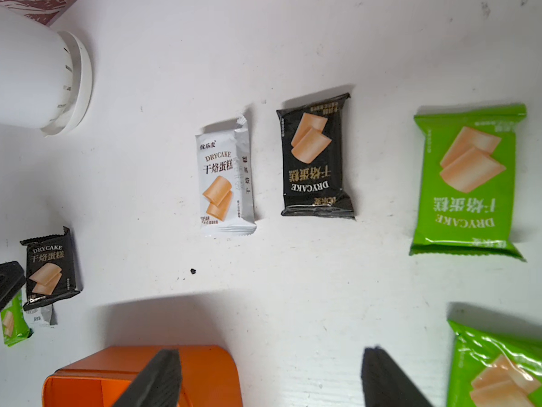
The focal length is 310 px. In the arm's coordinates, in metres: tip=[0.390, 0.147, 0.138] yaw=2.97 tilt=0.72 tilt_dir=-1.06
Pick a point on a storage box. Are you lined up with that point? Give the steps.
Storage box: pixel (212, 391)
Spot straight below the gripper: (361, 285)
Gap right in the picture ≈ -0.100 m
Gap up in the picture ≈ -0.077 m
Picture right, in the arm's axes = (cos(yaw), sin(yaw)) = (cos(2.97), sin(2.97)) = (-0.985, 0.171)
Picture up, in the arm's axes = (-sin(yaw), cos(yaw)) = (-0.171, -0.985)
Move = gap right * picture right + gap up * picture up = -0.100 * (-0.985, 0.171) + (-0.077) * (-0.171, -0.985) = (0.112, 0.059) m
New position = tip + move = (0.390, 0.147) + (0.112, 0.059) = (0.502, 0.206) m
Distance to move = sqrt(0.112^2 + 0.059^2) = 0.127 m
Lined up (within 0.02 m)? 0.127 >= 0.02, so no
